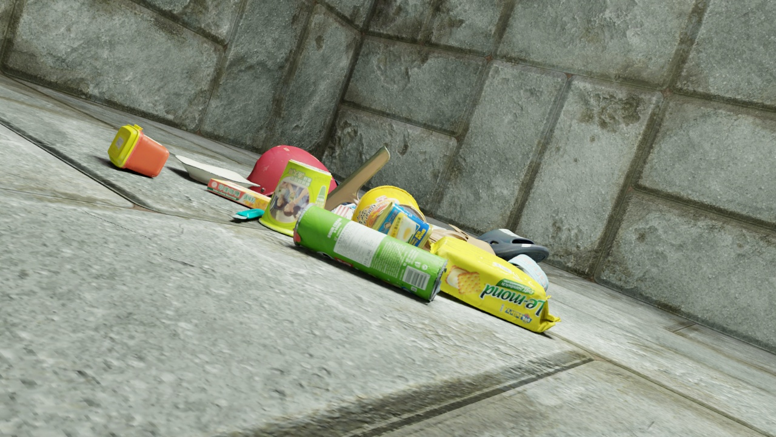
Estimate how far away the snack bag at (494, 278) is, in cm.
95.8
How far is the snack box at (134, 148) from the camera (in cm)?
102.1
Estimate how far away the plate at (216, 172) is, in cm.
125.5
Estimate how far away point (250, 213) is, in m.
0.965
